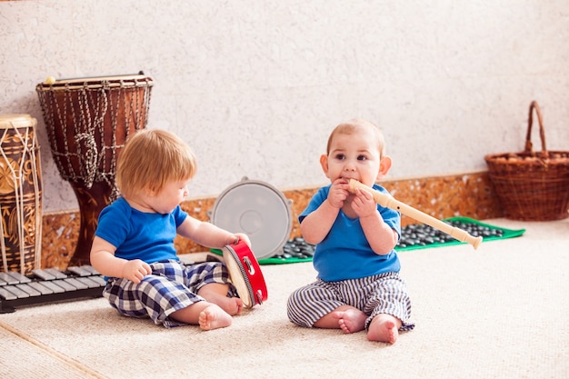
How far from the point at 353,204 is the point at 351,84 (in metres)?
2.79

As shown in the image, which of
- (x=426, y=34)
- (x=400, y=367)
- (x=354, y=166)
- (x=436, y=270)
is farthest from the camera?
(x=426, y=34)

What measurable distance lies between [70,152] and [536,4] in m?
2.94

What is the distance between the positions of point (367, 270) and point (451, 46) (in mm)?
3133

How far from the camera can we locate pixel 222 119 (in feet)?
19.6

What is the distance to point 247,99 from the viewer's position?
19.8ft

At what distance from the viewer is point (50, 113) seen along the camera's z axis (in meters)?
5.19

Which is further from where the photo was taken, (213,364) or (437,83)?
(437,83)

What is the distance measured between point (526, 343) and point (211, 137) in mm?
2802

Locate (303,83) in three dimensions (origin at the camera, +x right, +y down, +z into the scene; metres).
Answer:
(0.09, -0.50, 6.21)

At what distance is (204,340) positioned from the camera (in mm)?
3611

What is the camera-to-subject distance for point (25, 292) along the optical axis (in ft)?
14.5

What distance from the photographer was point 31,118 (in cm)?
511

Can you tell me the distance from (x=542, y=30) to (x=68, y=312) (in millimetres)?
3685

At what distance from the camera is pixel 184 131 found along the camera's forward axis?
5.86 m

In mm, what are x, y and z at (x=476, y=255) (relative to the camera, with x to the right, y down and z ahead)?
(770, 266, 5338)

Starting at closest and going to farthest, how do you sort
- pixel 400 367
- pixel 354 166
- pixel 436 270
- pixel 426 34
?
1. pixel 400 367
2. pixel 354 166
3. pixel 436 270
4. pixel 426 34

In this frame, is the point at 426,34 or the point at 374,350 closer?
the point at 374,350

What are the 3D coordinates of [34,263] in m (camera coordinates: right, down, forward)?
(-0.98, 0.29, 5.21)

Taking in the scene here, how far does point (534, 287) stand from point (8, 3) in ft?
7.77

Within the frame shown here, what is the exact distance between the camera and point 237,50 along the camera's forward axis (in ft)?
19.6

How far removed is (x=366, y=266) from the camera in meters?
3.80
